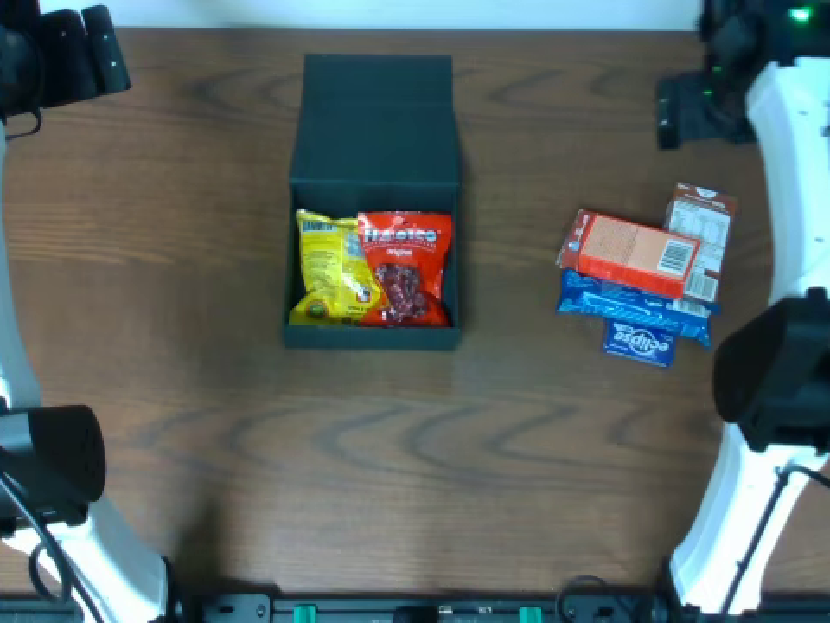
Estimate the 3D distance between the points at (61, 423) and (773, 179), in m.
0.500
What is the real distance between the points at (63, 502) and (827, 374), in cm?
50.5
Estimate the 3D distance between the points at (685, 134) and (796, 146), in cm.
22.2
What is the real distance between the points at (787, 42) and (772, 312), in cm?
19.5
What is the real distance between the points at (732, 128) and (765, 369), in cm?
30.2
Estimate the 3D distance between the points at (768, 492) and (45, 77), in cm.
62.3
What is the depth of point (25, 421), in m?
0.421
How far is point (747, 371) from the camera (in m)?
0.534
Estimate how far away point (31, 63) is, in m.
0.570
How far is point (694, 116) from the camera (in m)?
0.743
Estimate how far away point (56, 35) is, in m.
0.608
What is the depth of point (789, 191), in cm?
53.4
